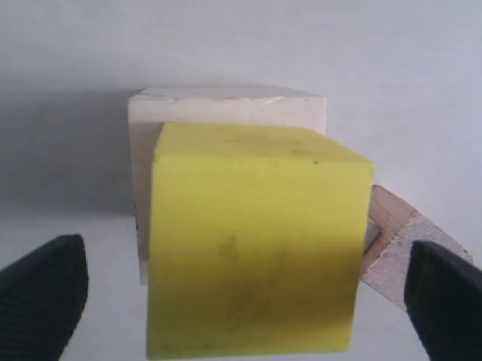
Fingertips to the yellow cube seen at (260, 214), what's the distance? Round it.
1 in
